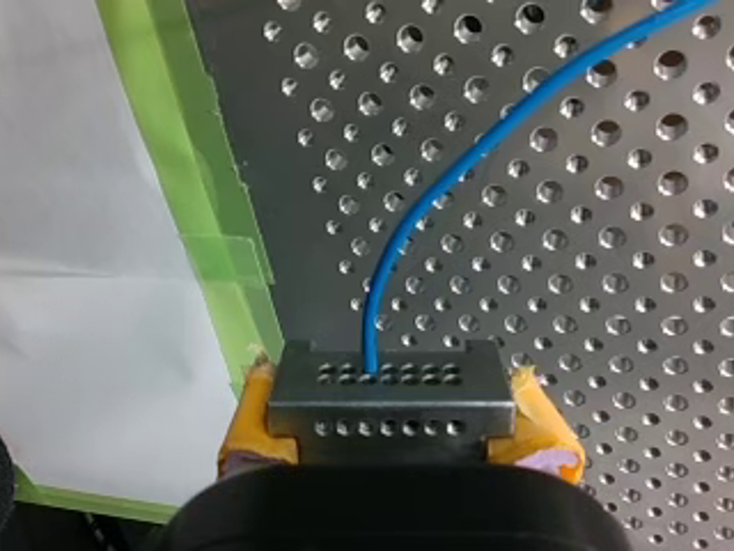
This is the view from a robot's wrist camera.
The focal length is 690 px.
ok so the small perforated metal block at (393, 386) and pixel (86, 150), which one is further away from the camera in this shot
That's pixel (86, 150).
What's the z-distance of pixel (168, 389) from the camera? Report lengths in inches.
Looks like 15.8 in.
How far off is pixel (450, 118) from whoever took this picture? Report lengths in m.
I'd say 0.250 m.
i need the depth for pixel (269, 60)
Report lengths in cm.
Maybe 25.8 cm.
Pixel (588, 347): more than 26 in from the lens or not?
No.
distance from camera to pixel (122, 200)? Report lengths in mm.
331 mm or so.
